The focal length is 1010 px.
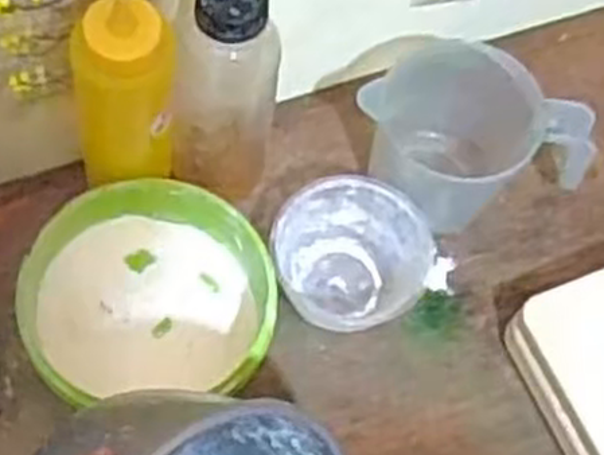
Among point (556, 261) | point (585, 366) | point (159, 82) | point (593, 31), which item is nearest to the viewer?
point (159, 82)

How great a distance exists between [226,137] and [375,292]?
15.0 centimetres

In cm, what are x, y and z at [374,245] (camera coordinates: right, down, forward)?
(4.9, 1.3, 69.9)

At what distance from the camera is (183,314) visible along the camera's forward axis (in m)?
0.665

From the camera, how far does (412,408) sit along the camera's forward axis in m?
0.662

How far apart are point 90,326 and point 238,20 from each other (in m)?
0.222

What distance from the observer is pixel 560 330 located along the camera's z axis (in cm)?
64.6

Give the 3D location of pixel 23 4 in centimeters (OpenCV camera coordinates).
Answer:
(-15.0, -12.0, 54.1)

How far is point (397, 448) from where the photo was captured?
0.647 m

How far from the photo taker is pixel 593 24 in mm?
807

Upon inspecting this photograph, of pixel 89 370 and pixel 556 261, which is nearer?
pixel 89 370

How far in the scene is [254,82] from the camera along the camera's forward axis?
605 millimetres

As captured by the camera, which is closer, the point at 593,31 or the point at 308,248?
the point at 308,248

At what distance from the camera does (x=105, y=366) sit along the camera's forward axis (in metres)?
0.636

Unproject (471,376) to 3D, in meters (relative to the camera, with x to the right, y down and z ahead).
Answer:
(0.111, 0.099, 0.678)

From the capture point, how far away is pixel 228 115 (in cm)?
62.1

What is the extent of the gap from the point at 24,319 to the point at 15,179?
0.472 feet

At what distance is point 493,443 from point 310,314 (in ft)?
0.476

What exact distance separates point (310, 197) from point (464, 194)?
102 millimetres

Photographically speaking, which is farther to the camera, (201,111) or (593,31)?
(593,31)

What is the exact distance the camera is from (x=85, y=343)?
639 mm

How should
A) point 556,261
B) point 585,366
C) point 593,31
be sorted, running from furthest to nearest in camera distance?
point 593,31 → point 556,261 → point 585,366

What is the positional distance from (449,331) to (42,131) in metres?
0.317
